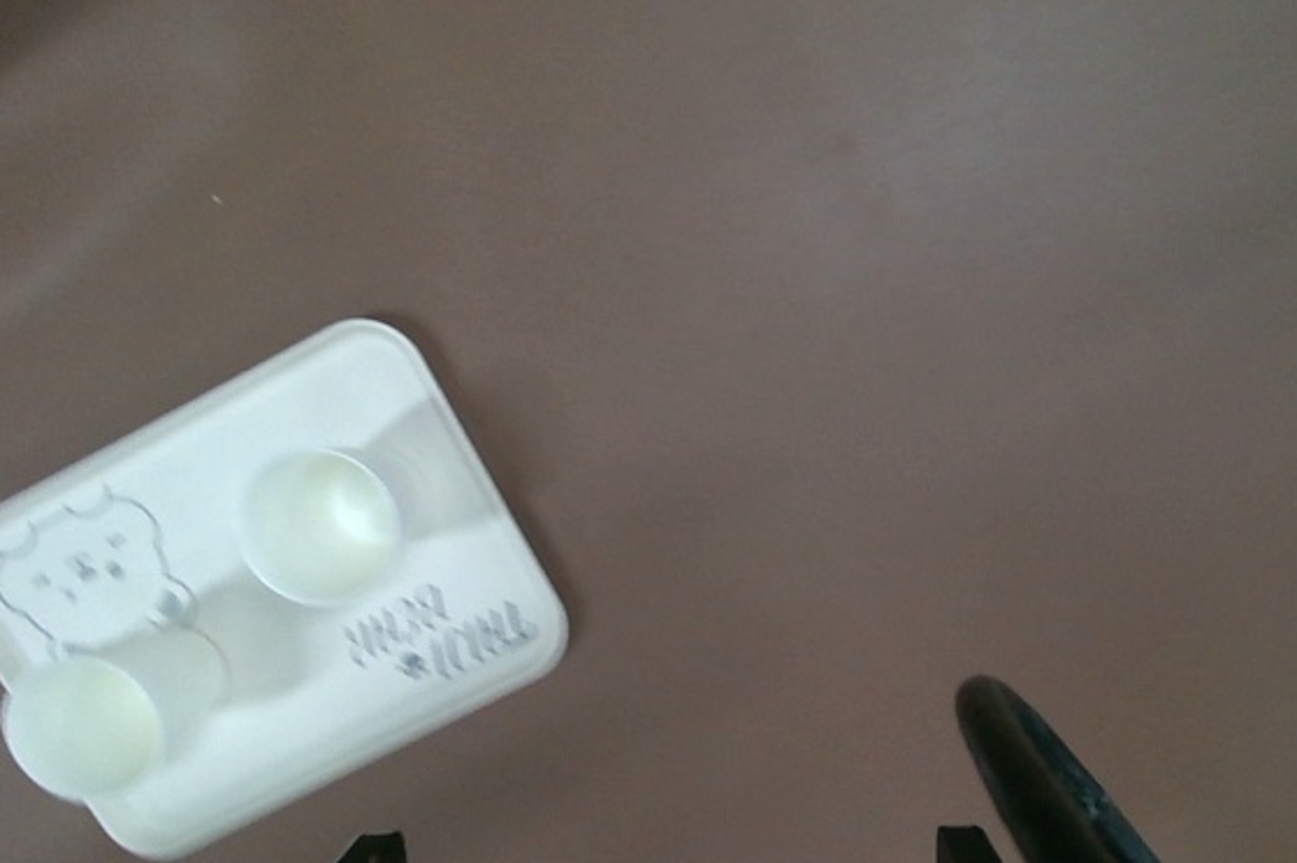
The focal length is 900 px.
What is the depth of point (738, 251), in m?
0.482
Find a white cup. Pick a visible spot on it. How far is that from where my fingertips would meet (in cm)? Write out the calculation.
Where the fingertips would meet: at (670, 841), depth ≈ 16.4 cm
White cup: at (319, 523), depth ≈ 48.1 cm
Forward = object depth - fingertip depth = 48.1 - 16.4 = 31.7 cm
Right of the fingertips ≈ -21.0 cm
Down from the fingertips ≈ -5.5 cm
Straight-line distance = sqrt(forward^2 + right^2 + down^2) = sqrt(31.7^2 + (-21.0)^2 + (-5.5)^2) = 38.4 cm
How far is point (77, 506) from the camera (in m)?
0.503
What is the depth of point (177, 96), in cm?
46.4
